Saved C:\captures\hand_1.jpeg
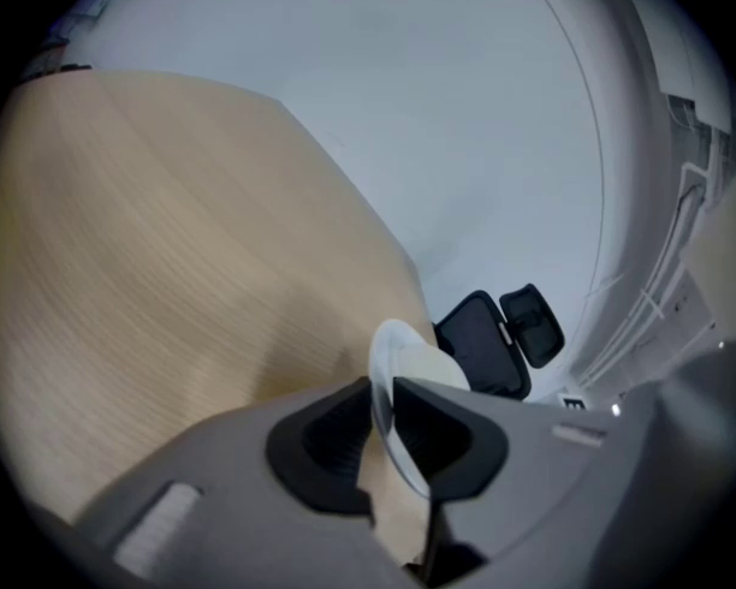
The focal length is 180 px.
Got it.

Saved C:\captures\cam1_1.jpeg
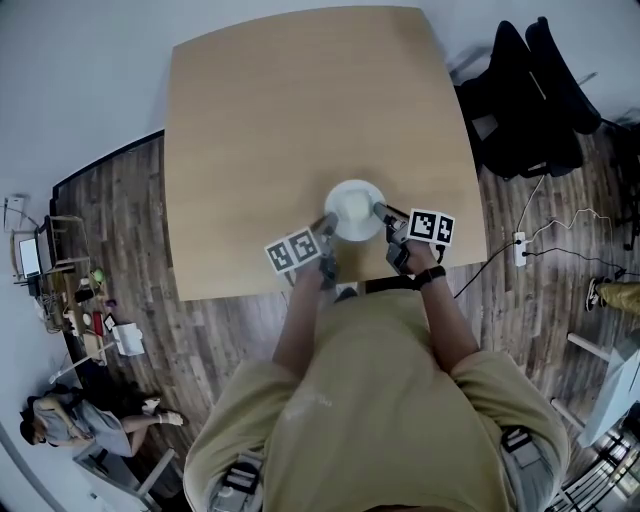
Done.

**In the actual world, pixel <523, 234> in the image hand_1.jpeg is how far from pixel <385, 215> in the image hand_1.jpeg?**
827 millimetres

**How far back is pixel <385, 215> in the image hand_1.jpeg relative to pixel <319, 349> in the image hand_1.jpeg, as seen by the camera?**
579 millimetres

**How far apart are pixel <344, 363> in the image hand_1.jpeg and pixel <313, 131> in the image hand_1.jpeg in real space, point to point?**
814 millimetres

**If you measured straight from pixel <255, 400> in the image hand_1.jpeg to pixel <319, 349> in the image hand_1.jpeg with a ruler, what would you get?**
96 millimetres

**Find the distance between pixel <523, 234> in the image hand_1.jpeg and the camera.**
828 millimetres

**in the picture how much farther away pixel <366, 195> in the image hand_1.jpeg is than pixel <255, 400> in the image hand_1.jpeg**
598 millimetres

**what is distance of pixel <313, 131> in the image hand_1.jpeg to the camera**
548 millimetres

